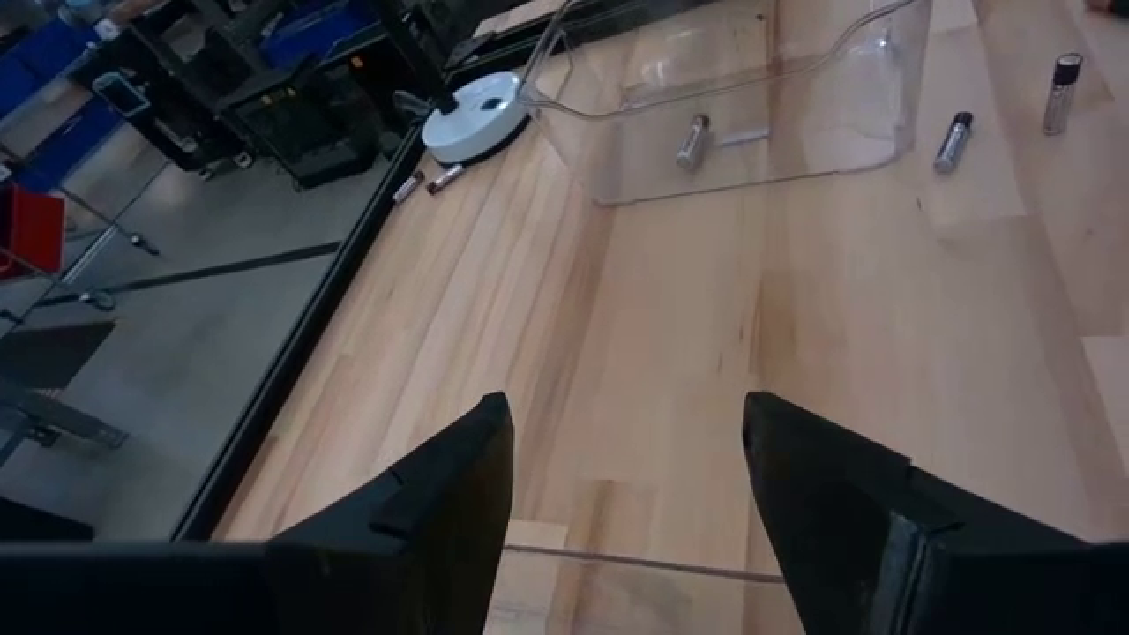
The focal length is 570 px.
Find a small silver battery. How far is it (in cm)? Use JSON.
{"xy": [1068, 64], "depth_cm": 29.0}
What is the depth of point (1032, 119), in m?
0.331
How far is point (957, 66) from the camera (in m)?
0.382
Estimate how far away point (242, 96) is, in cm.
278.6
